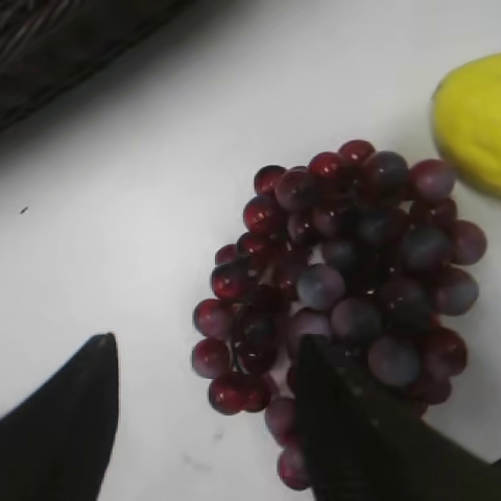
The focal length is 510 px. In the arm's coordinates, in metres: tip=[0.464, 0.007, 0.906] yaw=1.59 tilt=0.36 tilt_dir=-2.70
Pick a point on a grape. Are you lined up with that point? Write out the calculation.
Grape: at (352, 283)
Spot straight below the gripper: (244, 295)
Gap right in the image ≈ 0.048 m
Gap up in the image ≈ 0.009 m
Image right, in the arm's axes = (cos(yaw), sin(yaw)) = (cos(1.59), sin(1.59)) = (-0.019, 1.000)
Image up, in the arm's axes = (-sin(yaw), cos(yaw)) = (-1.000, -0.019)
Move = gap right · image right + gap up · image up = 0.048 · (-0.019, 1.000) + 0.009 · (-1.000, -0.019) = (-0.010, 0.048) m
Goal = tip + move = (0.464, 0.007) + (-0.010, 0.048) = (0.454, 0.055) m
Distance to move = √((-0.010)² + 0.048²) = 0.049 m
Lined up (within 0.02 m)? 0.049 ≥ 0.02, so no
